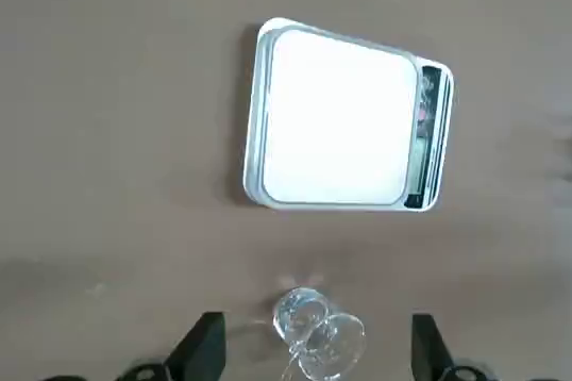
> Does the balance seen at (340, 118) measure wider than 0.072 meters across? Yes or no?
yes
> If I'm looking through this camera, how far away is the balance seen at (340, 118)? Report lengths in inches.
Roughly 13 inches from the viewpoint.
